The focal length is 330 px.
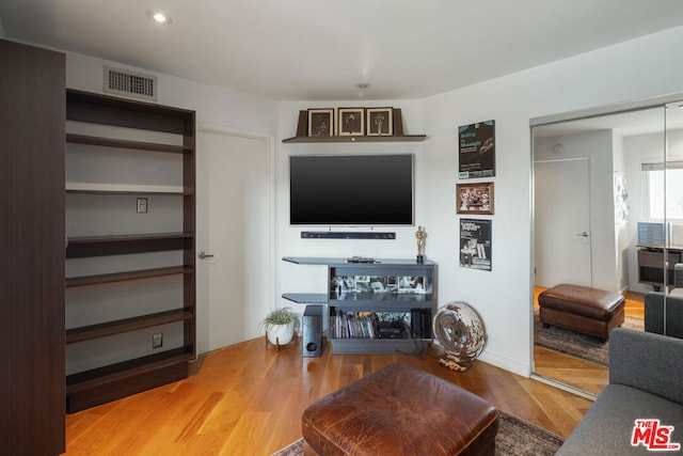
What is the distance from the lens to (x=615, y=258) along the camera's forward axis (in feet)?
7.79

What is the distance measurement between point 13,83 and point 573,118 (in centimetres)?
339

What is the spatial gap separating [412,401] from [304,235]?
2.16 meters

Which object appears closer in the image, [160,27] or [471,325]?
[160,27]

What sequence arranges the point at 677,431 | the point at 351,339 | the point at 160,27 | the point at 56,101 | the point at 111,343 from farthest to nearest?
the point at 351,339, the point at 111,343, the point at 160,27, the point at 56,101, the point at 677,431

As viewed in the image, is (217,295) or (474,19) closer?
(474,19)

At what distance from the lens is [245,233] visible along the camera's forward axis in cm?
340

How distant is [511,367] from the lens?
9.25 ft

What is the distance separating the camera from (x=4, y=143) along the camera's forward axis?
5.35ft

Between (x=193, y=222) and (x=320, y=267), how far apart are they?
1.38 m

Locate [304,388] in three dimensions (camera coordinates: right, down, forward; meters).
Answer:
(-0.28, 1.23, 2.56)

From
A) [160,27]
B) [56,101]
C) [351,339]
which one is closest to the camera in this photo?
[56,101]

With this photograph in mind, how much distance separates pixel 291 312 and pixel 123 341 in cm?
150

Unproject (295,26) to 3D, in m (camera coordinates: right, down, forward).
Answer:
(-0.29, -1.24, 2.07)

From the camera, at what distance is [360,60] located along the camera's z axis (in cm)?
253

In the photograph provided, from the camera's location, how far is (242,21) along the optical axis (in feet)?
6.60

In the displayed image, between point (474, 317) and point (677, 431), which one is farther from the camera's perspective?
point (474, 317)

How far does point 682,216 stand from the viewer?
6.77 ft

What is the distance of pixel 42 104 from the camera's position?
1711 mm

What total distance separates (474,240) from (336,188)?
140 centimetres

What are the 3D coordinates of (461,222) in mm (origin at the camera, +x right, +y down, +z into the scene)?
(1118, -50, 3117)

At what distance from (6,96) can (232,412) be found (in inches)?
85.4

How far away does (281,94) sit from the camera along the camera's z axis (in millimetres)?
3283
